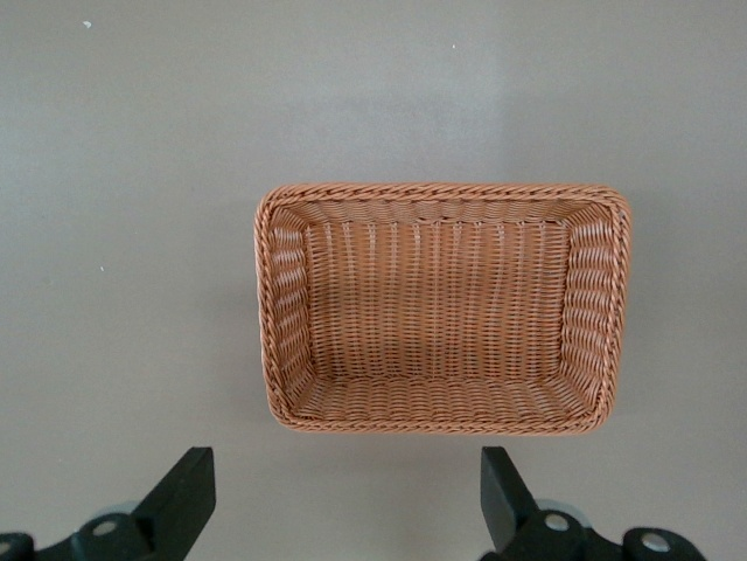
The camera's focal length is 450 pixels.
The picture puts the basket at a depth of 40.4 cm.
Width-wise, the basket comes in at 23.7 cm.
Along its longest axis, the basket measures 34.0 cm.
